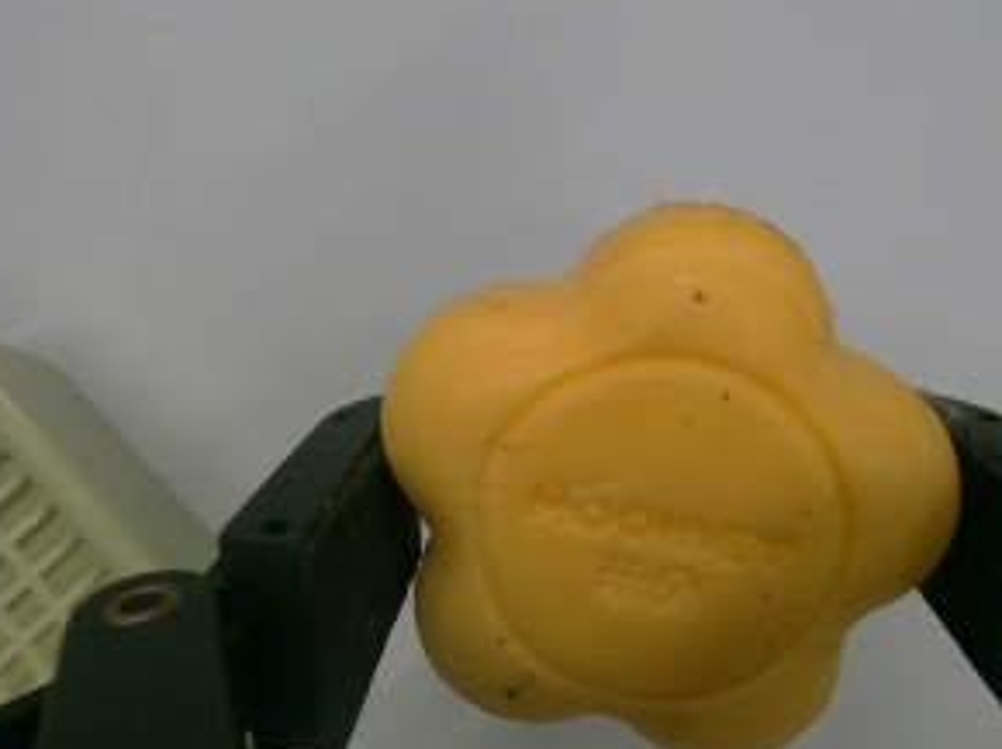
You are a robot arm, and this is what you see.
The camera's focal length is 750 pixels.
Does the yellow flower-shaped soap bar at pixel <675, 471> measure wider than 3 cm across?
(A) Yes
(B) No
(A) Yes
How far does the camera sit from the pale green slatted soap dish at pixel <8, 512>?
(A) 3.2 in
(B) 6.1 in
(B) 6.1 in
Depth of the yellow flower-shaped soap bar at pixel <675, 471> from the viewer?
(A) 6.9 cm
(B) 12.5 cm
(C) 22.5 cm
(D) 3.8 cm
(A) 6.9 cm
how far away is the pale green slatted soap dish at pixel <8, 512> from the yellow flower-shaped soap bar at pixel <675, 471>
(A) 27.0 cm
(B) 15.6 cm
(B) 15.6 cm
